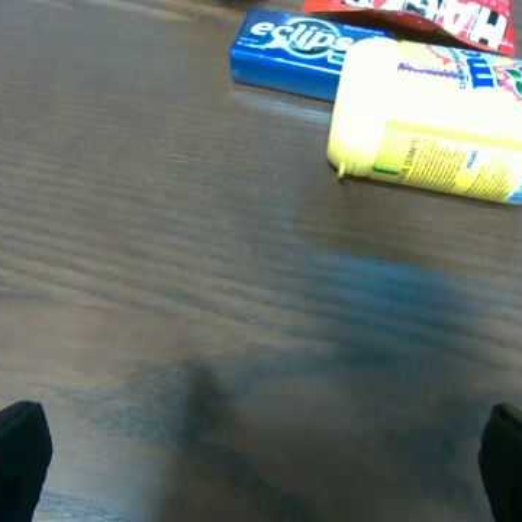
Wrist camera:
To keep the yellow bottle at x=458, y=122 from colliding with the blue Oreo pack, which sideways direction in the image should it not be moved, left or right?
Left
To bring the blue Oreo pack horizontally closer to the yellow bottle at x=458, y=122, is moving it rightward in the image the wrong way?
No
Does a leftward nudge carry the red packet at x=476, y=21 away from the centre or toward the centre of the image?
Toward the centre
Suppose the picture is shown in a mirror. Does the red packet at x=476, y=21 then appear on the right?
No
